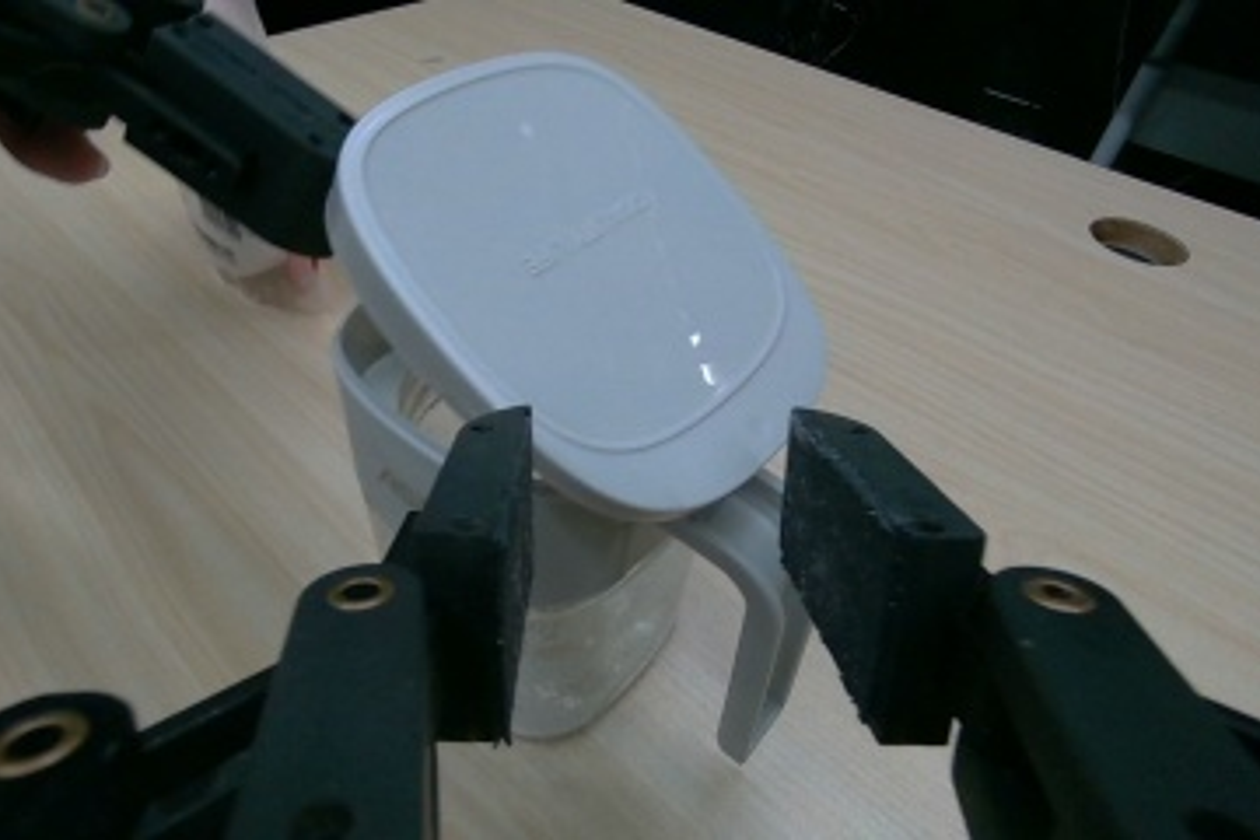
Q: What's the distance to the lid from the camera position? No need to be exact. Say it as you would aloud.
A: One hundred forty-one millimetres.
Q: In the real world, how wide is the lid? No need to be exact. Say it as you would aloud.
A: Ninety-four millimetres.
